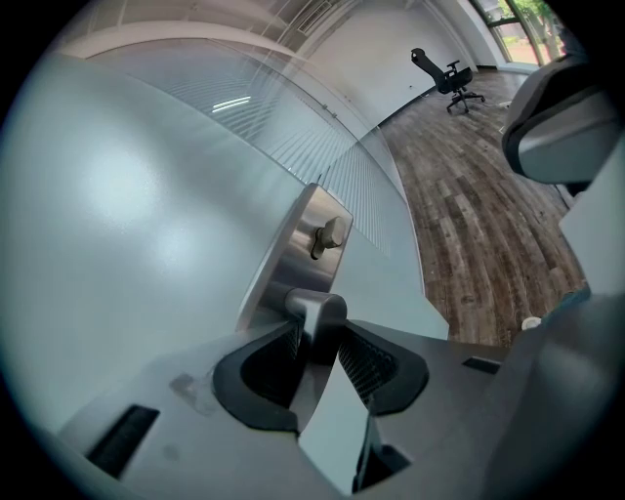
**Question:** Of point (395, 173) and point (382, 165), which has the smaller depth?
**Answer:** Point (382, 165).

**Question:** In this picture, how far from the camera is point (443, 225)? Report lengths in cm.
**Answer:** Around 93 cm.

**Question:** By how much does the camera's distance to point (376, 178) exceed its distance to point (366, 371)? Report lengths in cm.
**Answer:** Around 87 cm.

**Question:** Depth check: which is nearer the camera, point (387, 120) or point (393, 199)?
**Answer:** Point (393, 199).

